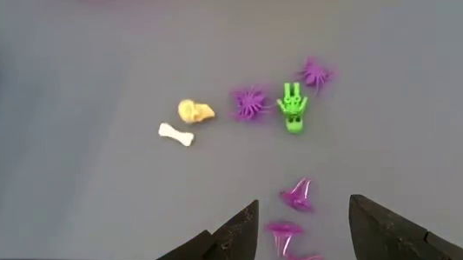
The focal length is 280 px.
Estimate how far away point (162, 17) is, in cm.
22.1
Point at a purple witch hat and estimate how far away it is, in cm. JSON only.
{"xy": [283, 230], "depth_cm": 17.8}
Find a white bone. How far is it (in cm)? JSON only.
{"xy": [168, 131], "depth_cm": 19.5}
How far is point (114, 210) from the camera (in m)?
0.189
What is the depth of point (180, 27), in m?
0.219
